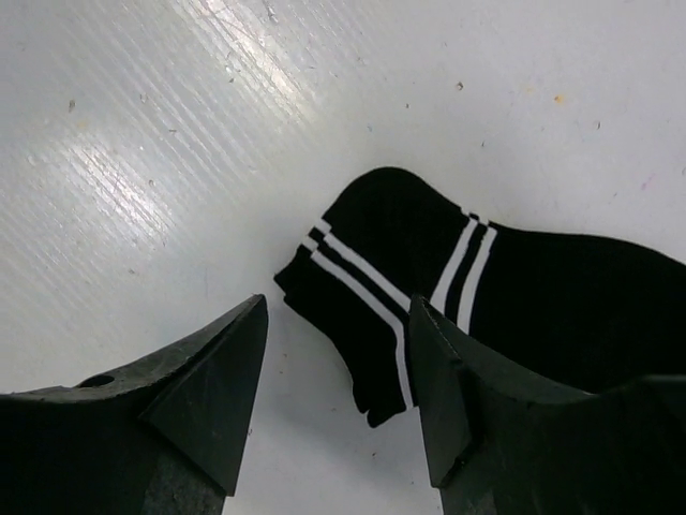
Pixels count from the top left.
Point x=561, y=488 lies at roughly 48 millimetres from the camera.
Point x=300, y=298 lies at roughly 167 millimetres from the camera.
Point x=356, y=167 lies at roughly 164 millimetres from the camera.
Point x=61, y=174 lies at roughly 148 millimetres from the camera.
